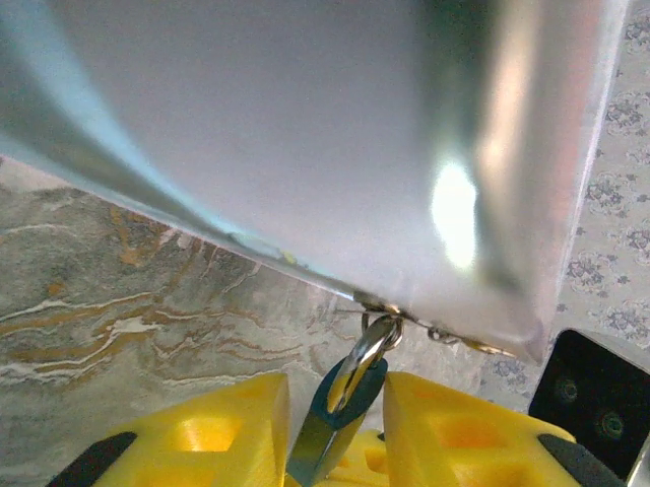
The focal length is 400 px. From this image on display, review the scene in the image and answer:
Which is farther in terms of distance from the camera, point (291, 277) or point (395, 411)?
point (291, 277)

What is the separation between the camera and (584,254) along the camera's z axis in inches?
22.74

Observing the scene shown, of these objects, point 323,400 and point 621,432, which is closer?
point 323,400

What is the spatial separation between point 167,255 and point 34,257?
2.6 cm

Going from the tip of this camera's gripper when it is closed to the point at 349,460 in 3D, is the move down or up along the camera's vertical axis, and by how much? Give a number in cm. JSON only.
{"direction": "down", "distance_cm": 2.9}

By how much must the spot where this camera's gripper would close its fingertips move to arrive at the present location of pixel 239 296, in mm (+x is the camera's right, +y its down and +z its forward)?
(-27, -20, 19)

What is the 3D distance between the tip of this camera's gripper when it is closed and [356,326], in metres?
0.089

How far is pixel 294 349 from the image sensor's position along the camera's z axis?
14.1 centimetres

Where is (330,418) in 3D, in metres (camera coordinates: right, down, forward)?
(0.000, 0.039, 0.089)

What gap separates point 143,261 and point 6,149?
0.104 ft

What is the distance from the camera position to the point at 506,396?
2.010 feet

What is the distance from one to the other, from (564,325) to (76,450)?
2.123 feet

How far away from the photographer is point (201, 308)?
0.101 meters

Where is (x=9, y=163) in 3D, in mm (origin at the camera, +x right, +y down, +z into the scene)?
(-50, -13, 62)

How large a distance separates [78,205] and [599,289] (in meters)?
0.660

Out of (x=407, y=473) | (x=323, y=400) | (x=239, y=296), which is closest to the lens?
(x=407, y=473)

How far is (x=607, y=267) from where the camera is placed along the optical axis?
1.845 ft

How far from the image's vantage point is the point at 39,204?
0.216 feet

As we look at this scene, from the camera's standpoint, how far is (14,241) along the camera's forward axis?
0.211ft

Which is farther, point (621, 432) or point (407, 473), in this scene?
point (621, 432)

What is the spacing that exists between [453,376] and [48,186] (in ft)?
1.314

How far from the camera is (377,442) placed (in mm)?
130

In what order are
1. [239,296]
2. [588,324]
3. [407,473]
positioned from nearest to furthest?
[407,473] → [239,296] → [588,324]

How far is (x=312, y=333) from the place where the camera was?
0.150 meters

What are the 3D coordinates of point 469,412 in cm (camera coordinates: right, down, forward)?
(2.5, 3.0, 7.0)

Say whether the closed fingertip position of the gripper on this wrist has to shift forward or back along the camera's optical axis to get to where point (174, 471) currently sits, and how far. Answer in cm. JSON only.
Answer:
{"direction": "back", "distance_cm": 3.5}
